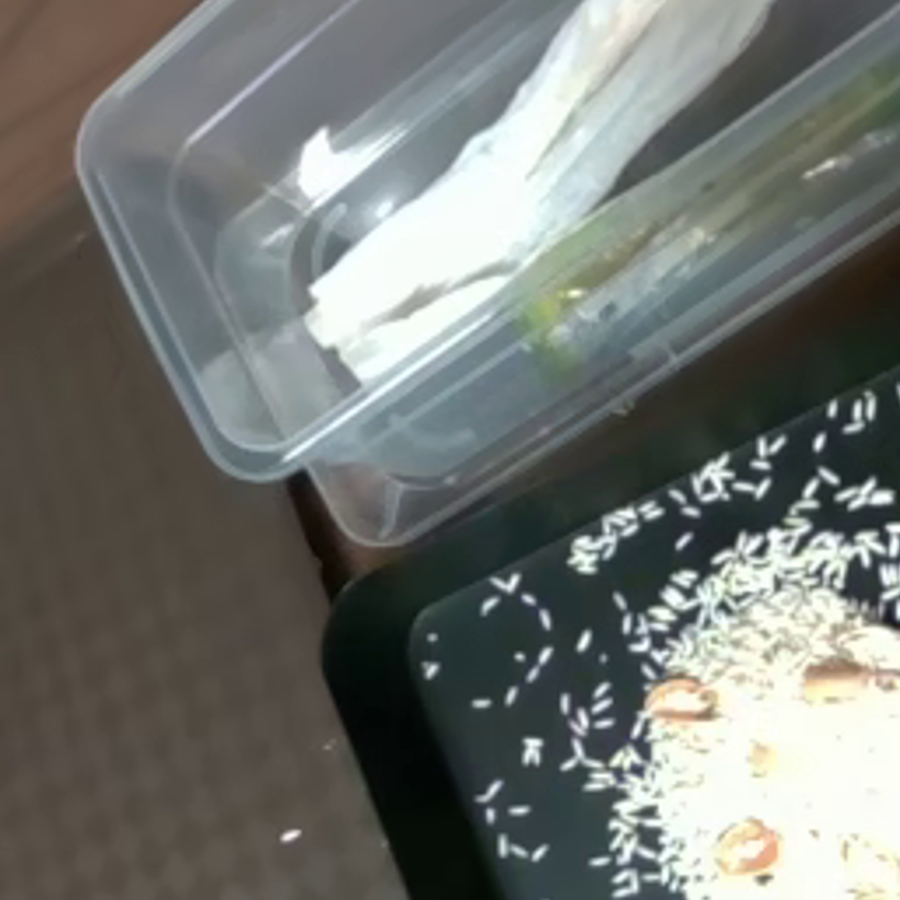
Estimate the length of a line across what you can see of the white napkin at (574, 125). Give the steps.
Actual size ~ 4.3 cm
Opposite edges: (527, 79), (622, 172)
Size in the image = sqrt((622 - 527)**2 + (172 - 79)**2) = 133 px
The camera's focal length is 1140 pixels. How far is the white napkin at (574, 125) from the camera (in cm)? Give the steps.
Distance from the camera = focal length * actual size / size in the image = 1140 * 4.3 / 133 = 36.9 cm
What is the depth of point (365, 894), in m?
0.360
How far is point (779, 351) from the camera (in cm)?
33.4
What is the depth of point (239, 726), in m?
0.389
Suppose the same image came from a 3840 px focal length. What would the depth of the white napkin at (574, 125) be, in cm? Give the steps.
Distance from the camera = focal length * actual size / size in the image = 3840 * 4.3 / 133 = 124.2 cm
